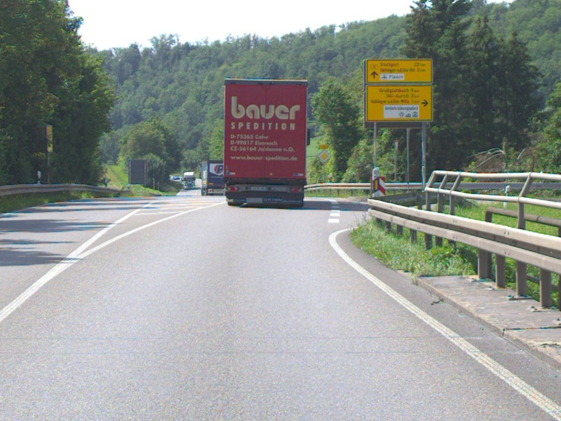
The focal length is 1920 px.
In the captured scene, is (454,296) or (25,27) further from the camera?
(25,27)

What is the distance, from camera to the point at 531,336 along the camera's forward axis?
1569 cm

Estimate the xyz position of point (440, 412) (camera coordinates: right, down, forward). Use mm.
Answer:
(962, 1203, 11585)

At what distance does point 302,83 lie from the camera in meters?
58.0

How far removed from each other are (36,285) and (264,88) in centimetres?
3648

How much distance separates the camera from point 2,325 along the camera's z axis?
56.4 ft

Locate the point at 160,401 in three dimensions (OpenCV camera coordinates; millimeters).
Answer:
(-751, 1185, 12034)

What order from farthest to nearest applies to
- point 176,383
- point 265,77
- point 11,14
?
1. point 11,14
2. point 265,77
3. point 176,383

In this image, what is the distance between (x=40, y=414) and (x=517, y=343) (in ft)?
18.3

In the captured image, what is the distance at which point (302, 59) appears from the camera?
58149 mm

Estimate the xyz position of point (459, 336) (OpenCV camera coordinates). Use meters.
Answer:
(1.52, 1.06, 16.40)

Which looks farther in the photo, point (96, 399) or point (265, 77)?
point (265, 77)

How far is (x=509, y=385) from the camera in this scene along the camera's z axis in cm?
1308

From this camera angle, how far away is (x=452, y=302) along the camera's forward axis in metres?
19.8

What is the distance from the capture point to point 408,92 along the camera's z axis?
259 ft

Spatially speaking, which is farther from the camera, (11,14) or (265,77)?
(11,14)

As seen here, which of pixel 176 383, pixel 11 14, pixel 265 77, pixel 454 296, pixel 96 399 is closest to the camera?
pixel 96 399

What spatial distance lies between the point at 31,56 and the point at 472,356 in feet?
214

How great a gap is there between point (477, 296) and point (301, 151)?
38601 mm

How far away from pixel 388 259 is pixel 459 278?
5.76m

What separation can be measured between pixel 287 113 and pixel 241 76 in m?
1.81

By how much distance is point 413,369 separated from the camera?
14.0m

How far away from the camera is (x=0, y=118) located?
7147 centimetres
